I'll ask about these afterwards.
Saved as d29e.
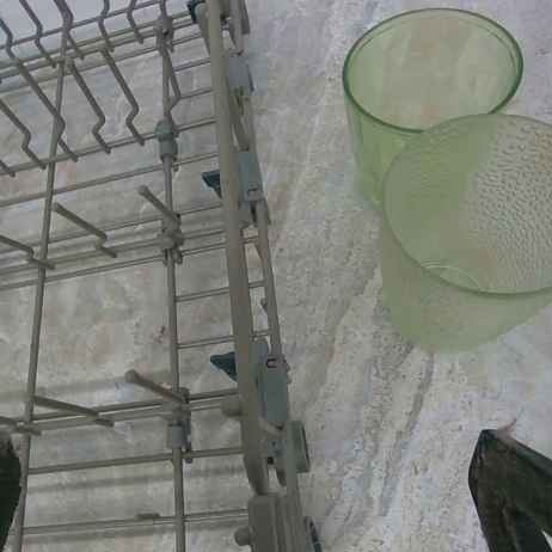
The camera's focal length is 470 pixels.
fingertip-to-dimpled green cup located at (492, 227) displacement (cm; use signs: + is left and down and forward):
(-12, 0, 14)
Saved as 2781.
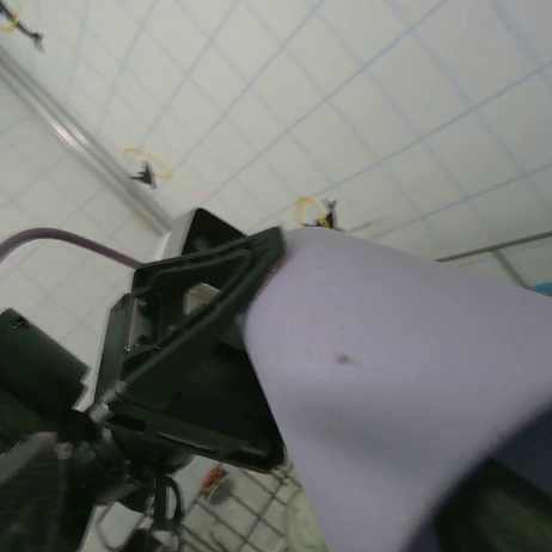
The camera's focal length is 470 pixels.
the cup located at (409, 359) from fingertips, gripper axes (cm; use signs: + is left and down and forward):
(-3, -2, 0)
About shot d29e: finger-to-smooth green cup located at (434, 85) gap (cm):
27
